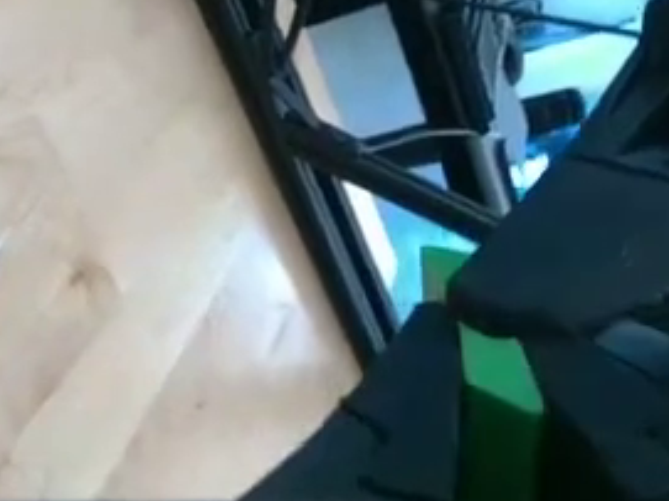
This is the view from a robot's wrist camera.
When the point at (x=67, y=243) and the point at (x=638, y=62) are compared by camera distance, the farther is the point at (x=67, y=243).
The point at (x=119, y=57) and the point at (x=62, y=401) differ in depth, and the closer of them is the point at (x=62, y=401).
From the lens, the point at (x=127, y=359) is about 388 millimeters away.
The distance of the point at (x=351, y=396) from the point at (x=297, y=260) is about 524 millimeters.
